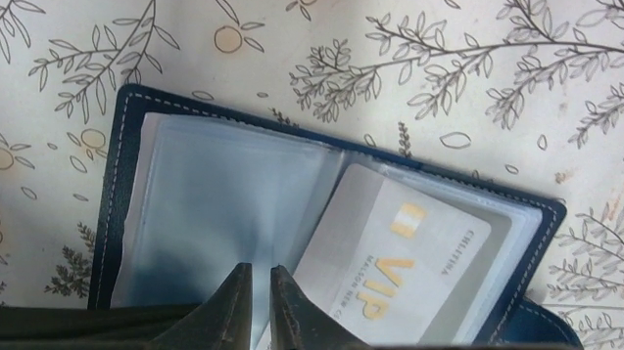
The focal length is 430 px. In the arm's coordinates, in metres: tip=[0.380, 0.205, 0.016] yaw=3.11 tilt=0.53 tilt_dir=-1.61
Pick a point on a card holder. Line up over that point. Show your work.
Card holder: at (280, 164)
Spot straight below the gripper: (260, 270)
Offset right in the image ~ 0.008 m
Offset up in the image ~ 0.039 m
Image right, in the arm's axes = (cos(yaw), sin(yaw)) = (cos(3.11), sin(3.11)) = (-1.000, 0.032)
Image up, in the arm's axes = (-sin(yaw), cos(yaw)) = (-0.032, -1.000)
Move = offset right * image right + offset up * image up = 0.008 * (-1.000, 0.032) + 0.039 * (-0.032, -1.000) = (-0.009, -0.039) m
Goal = tip + move = (0.380, 0.205) + (-0.009, -0.039) = (0.371, 0.166) m
Length of the move = sqrt((-0.009)**2 + (-0.039)**2) = 0.040 m
Lined up before moving (within 0.02 m)? 0.040 >= 0.02, so no
